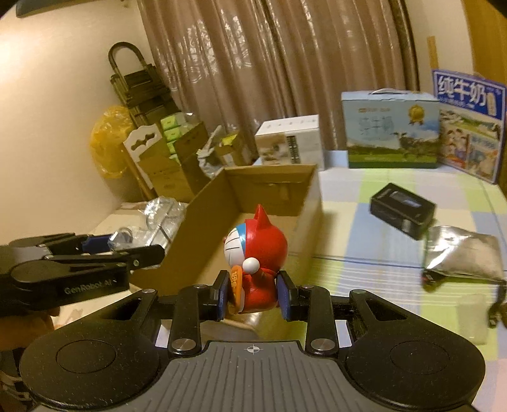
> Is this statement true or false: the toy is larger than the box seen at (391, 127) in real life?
false
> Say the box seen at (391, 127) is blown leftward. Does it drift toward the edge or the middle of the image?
the middle
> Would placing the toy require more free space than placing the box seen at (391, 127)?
no
